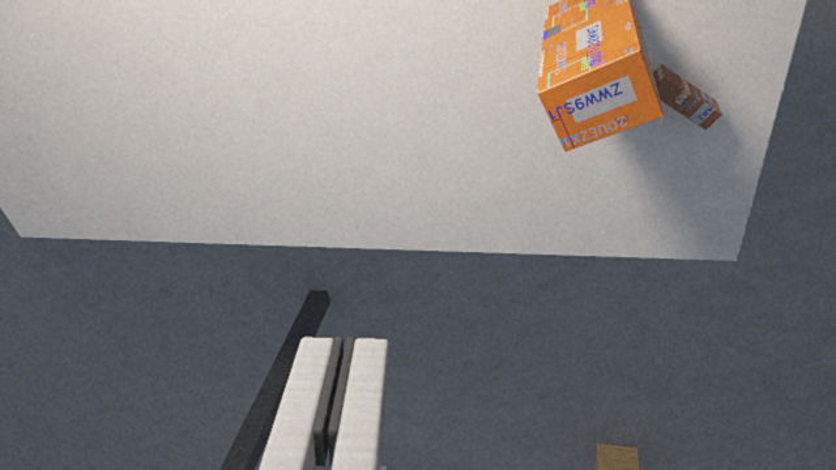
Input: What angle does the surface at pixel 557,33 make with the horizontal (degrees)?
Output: 90
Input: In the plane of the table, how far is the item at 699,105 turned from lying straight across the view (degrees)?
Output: 28
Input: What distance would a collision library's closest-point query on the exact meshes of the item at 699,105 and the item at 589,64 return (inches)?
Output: 2
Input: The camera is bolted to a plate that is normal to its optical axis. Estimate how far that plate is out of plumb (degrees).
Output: 49
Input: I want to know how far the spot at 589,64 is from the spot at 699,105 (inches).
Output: 9
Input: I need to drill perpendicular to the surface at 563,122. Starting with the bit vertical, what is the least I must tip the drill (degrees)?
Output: 0
